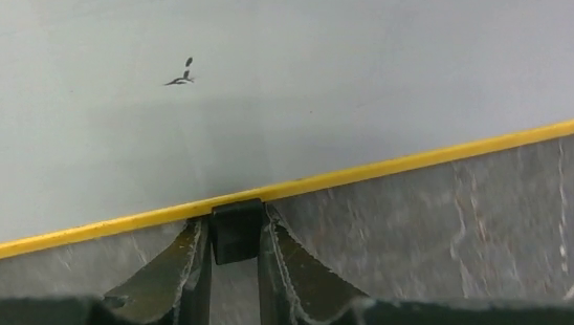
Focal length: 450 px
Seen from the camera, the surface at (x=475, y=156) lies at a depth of 6.7 inches.
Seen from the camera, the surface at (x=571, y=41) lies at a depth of 6.5 inches.
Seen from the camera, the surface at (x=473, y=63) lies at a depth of 6.3 inches.
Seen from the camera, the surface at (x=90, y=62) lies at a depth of 5.2 inches.
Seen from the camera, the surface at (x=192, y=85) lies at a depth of 5.5 inches.
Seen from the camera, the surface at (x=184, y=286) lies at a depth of 3.1 inches.
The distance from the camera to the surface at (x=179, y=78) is 5.5 inches.
